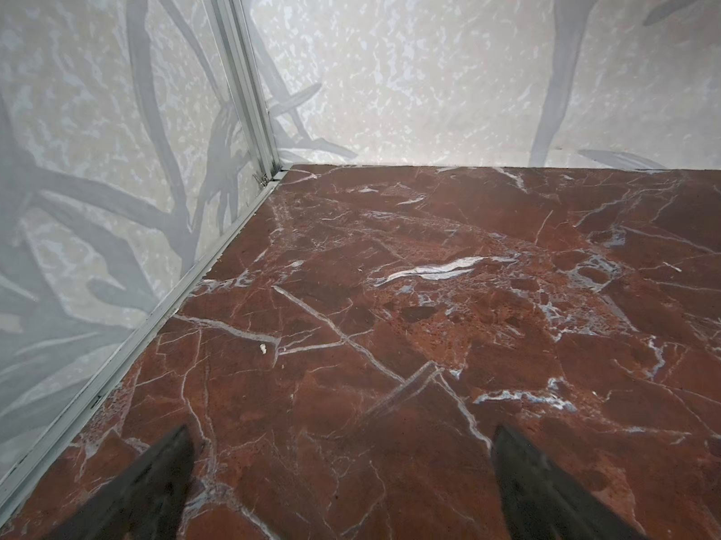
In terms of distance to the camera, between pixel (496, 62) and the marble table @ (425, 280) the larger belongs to pixel (496, 62).
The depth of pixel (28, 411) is 0.23 metres.
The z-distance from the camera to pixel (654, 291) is 0.24 metres.
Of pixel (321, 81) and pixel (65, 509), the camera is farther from pixel (321, 81).
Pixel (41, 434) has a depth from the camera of 0.24 metres.
